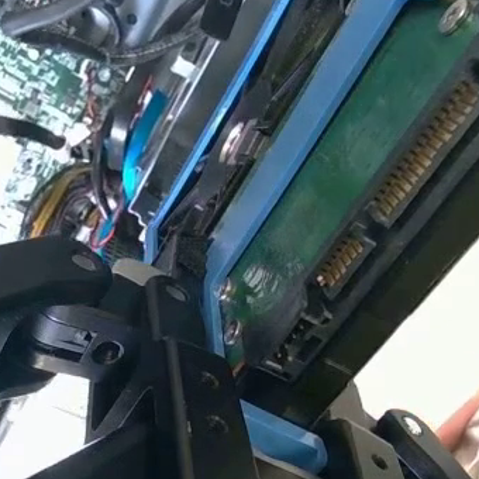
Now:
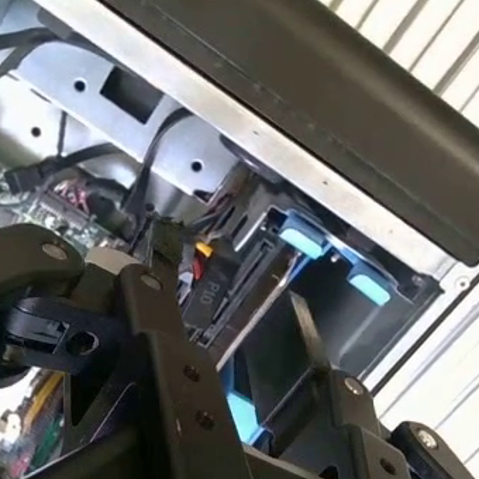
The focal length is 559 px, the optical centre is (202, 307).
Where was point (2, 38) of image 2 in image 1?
out of view
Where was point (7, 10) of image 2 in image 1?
out of view
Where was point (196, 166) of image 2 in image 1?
out of view
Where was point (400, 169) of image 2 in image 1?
out of view
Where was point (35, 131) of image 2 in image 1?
out of view
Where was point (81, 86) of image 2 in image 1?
out of view
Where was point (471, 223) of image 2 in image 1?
out of view
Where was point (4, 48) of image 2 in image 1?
out of view
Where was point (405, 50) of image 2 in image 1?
out of view
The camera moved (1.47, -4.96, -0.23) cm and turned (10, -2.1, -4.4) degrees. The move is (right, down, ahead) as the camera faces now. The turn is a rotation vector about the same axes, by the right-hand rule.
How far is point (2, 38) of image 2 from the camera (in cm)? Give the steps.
In image 1: out of view, so can't triangulate
Depth by eye: about 22.0 cm
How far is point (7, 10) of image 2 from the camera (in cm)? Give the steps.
In image 1: out of view, so can't triangulate
Depth by eye: about 22.4 cm
